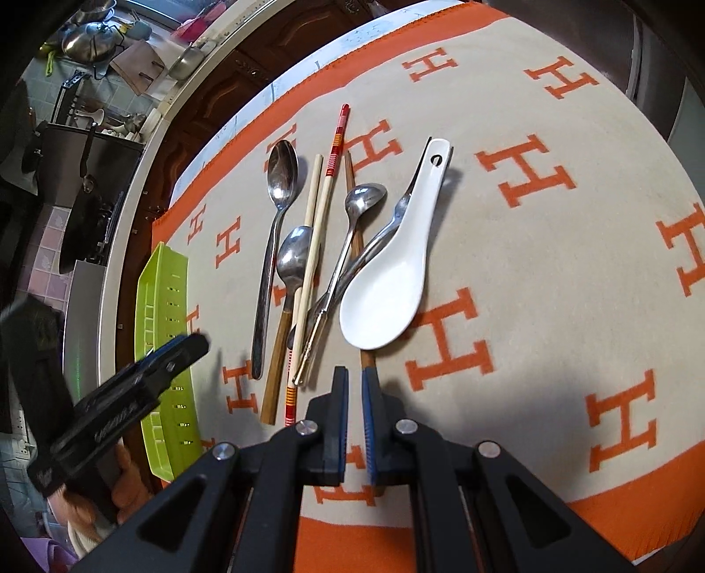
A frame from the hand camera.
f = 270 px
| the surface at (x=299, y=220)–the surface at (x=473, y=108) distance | 16.0 cm. |
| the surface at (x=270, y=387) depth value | 18.4 cm. |
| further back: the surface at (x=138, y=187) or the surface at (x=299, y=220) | The surface at (x=138, y=187). |
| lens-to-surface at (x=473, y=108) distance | 13.9 cm. |
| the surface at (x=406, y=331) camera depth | 14.3 cm. |
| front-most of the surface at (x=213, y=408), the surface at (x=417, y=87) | The surface at (x=417, y=87). |
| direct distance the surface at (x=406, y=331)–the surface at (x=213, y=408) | 21.0 cm. |
